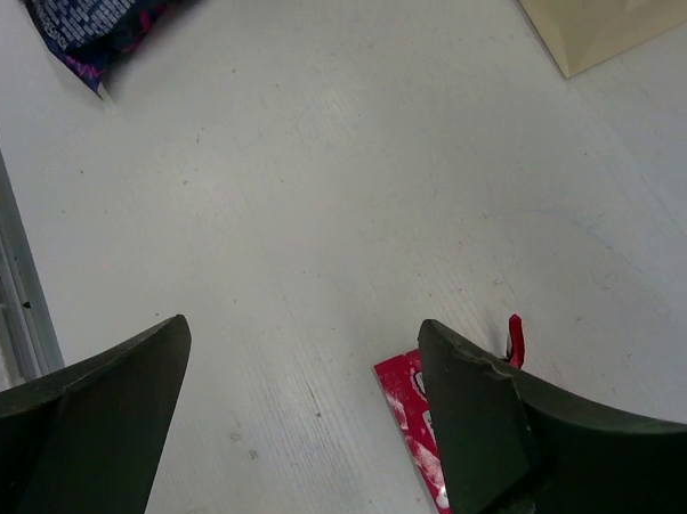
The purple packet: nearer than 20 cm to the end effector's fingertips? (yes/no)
no
